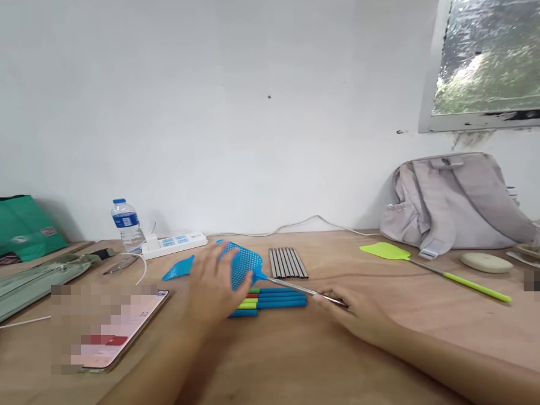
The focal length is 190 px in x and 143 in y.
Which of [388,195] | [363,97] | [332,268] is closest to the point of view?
[332,268]

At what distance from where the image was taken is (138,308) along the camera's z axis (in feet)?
1.14

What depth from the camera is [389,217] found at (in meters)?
0.61

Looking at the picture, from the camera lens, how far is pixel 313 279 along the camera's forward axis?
435mm

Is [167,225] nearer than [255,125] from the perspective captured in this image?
No

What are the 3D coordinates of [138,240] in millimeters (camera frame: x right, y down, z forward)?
(-447, 171, 626)

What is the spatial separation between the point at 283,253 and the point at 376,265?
238 millimetres

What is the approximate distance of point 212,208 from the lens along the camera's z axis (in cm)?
71.4

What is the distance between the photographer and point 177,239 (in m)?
0.64

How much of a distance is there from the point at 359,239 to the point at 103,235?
38.86 inches

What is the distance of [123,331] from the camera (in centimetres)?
29.5

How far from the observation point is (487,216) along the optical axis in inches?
22.43

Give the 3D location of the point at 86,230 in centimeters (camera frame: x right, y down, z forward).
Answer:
(-75.2, 15.1, 74.7)

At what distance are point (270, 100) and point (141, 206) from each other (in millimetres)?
669

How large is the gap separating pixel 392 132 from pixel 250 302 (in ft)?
2.50

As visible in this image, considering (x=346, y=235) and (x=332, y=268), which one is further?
(x=346, y=235)

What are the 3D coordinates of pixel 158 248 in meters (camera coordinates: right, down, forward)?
(-0.351, 0.192, 0.579)

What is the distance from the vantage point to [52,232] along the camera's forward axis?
2.174ft

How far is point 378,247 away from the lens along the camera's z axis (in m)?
0.58

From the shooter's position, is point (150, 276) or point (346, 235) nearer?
point (150, 276)

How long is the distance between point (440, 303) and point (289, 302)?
0.871 feet

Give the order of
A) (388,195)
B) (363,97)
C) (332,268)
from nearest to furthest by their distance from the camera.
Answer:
1. (332,268)
2. (363,97)
3. (388,195)

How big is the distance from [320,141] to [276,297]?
0.60 m
